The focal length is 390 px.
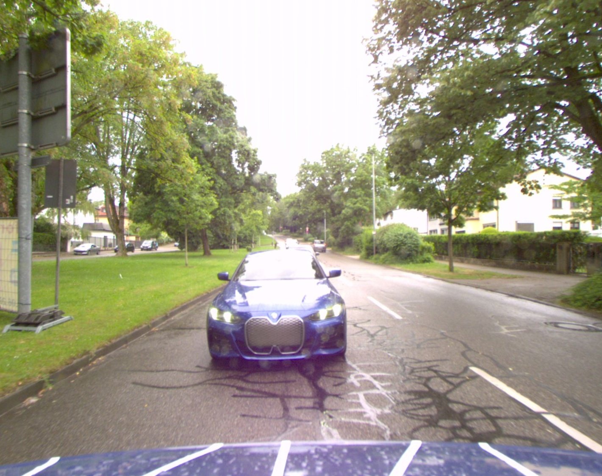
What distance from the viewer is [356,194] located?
43.8m

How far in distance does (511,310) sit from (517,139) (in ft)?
19.7

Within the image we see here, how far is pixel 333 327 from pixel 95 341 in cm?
401

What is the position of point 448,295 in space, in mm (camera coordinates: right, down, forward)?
(4629, 1796, 12237)

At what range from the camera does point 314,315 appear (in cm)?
468

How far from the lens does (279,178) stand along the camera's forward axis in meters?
32.1

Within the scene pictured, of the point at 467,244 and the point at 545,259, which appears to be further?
the point at 467,244

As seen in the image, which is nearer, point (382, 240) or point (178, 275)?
point (178, 275)

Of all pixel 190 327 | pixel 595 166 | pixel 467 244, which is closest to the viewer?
pixel 190 327

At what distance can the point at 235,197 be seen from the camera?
3145cm

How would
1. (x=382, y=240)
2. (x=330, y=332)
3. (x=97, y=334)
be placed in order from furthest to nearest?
(x=382, y=240)
(x=97, y=334)
(x=330, y=332)

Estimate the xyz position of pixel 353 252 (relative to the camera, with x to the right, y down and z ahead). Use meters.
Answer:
(5.76, 1.61, 42.90)

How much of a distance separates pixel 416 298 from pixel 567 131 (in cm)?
807

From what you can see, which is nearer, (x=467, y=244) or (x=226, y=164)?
(x=467, y=244)

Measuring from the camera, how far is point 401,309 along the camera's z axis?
31.2 feet

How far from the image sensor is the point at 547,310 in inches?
391

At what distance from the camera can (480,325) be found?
14.1 meters

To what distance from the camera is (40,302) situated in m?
9.09

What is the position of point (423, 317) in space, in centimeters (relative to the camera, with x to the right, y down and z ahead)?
(265, 173, 842)

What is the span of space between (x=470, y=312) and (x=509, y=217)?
39372mm

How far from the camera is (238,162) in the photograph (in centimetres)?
3573

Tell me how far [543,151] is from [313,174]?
35.9 meters

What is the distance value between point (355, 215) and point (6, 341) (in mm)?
39392
